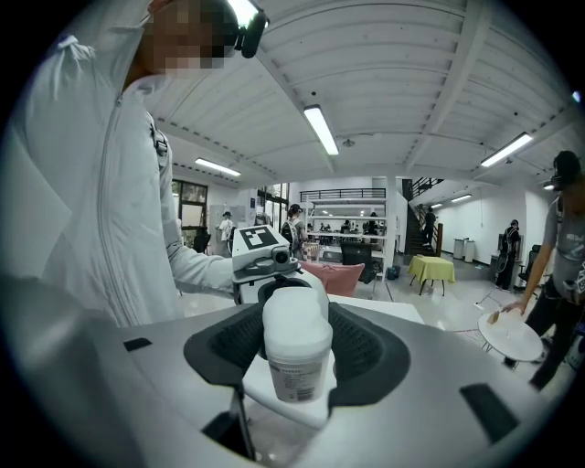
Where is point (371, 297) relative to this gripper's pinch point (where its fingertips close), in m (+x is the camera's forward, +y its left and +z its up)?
(2.190, -1.417, -1.104)

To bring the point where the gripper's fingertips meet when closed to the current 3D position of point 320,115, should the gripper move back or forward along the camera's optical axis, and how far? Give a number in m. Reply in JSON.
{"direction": "forward", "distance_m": 1.316}

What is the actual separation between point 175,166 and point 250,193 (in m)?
3.14

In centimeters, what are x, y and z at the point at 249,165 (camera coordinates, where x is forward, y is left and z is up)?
(354.3, 134.2, 198.6)

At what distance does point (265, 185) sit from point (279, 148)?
7.001 feet

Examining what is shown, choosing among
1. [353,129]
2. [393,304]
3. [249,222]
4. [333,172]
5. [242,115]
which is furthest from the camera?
[249,222]

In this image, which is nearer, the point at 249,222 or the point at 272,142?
the point at 272,142

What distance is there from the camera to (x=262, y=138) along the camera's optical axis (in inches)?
98.24

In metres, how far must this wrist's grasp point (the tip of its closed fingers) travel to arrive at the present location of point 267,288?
0.09

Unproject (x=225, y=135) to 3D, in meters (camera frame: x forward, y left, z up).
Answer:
(2.282, 1.462, 2.062)

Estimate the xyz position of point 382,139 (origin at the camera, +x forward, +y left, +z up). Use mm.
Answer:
(2161, -1712, 1933)

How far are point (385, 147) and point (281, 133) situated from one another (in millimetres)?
2238

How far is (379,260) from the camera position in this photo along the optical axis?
141.09 inches

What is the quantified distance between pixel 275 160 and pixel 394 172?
3.28 m

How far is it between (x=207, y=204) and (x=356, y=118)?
5.19 metres

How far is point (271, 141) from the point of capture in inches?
102.46

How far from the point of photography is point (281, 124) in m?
2.07

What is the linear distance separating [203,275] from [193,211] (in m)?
5.52

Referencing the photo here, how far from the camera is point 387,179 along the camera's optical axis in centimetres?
319.4

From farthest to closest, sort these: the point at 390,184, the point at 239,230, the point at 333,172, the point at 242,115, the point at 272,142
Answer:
1. the point at 333,172
2. the point at 390,184
3. the point at 272,142
4. the point at 242,115
5. the point at 239,230

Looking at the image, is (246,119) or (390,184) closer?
(246,119)

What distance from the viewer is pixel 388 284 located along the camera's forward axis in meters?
2.81

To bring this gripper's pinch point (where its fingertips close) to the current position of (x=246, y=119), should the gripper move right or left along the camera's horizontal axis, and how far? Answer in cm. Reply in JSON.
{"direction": "left", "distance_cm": 85.7}

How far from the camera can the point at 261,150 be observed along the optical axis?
2992 millimetres

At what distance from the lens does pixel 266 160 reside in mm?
3578

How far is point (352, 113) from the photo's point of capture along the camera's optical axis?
1.67 m

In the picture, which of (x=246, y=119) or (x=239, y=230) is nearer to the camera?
(x=239, y=230)
